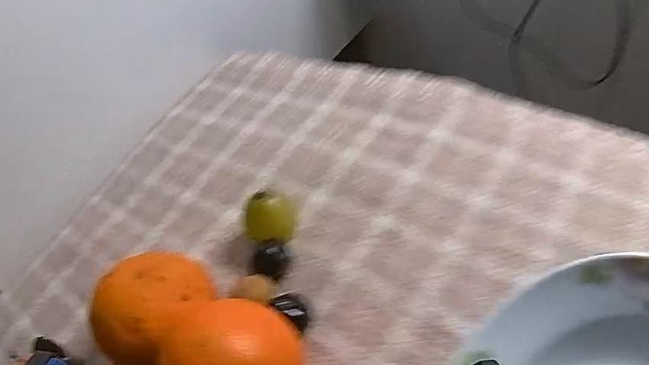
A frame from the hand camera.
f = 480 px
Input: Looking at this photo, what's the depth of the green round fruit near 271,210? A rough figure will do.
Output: Approximately 29 cm.
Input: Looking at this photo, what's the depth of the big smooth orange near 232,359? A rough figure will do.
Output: Approximately 18 cm.
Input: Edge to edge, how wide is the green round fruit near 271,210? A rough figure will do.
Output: Approximately 3 cm.
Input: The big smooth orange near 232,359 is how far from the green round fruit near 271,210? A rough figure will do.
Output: Approximately 12 cm.
